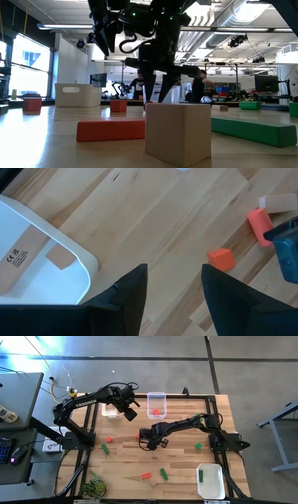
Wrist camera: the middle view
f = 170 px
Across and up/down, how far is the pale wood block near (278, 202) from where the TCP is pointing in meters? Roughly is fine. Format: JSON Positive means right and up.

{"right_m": 0.19, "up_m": 0.02}

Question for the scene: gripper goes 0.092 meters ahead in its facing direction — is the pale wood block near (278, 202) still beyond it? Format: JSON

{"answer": true}

